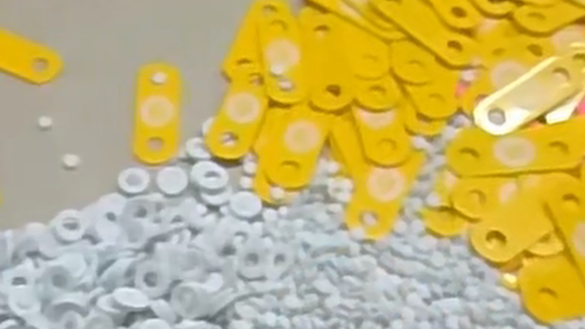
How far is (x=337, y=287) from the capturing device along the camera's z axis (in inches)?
17.04

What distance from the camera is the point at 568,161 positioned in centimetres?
47.9

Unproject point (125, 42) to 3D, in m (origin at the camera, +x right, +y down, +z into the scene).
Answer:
(-0.092, -0.067, 0.510)

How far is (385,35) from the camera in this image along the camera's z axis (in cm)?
51.8

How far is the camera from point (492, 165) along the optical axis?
47.9cm

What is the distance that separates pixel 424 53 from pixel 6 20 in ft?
0.745

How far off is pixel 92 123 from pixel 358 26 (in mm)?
154

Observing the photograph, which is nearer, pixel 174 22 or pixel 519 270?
pixel 519 270

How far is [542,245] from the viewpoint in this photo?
1.488 ft

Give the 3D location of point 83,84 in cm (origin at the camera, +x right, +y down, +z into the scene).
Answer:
(-11.1, -4.3, 49.1)

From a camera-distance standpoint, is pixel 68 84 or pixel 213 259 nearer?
pixel 213 259

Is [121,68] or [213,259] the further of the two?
[121,68]

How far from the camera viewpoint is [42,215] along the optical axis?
0.444 m

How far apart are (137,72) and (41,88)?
52 millimetres

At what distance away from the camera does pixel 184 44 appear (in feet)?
1.682

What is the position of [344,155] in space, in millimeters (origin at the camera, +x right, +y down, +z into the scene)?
(25, -5, 477)

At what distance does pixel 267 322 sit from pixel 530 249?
0.422 ft

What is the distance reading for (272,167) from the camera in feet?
1.543

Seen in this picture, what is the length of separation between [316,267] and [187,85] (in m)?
0.125

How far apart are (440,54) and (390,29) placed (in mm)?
30

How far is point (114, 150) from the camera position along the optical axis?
1.540 feet
